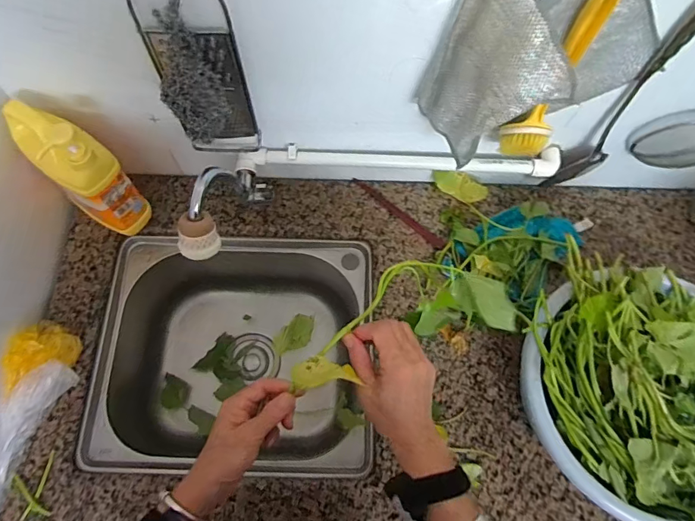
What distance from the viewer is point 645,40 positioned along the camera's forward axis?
0.515m

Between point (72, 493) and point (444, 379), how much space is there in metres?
0.530

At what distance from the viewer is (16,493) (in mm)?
554

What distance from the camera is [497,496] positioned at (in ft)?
1.976

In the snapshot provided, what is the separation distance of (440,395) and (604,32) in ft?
1.630

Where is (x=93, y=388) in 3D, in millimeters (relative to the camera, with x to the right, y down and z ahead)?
(-374, 188, 629)

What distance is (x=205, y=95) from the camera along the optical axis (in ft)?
1.621

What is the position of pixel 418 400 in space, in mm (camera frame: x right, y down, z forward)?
(66, 132, 423)

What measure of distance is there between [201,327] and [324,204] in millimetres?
335

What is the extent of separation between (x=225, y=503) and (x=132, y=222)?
0.423 m

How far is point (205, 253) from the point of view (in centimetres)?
52.7

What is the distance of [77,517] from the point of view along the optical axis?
1.807 ft

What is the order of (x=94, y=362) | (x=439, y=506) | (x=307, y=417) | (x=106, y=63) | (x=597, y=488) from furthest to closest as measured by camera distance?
(x=307, y=417) > (x=94, y=362) > (x=106, y=63) > (x=597, y=488) > (x=439, y=506)

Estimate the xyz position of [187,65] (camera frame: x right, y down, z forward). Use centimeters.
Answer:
(-17.6, -21.4, 47.5)

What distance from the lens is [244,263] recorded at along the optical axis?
84.5cm

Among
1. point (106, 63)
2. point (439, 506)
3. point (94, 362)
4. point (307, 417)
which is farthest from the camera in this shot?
point (307, 417)

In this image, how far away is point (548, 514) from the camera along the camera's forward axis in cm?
60.3

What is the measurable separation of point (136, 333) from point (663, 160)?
88.8cm

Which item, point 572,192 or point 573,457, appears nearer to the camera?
point 573,457

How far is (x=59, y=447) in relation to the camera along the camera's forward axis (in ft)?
1.903

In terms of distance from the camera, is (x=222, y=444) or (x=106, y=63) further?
(x=106, y=63)

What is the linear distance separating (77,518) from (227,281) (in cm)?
43.6

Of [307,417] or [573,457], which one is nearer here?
[573,457]
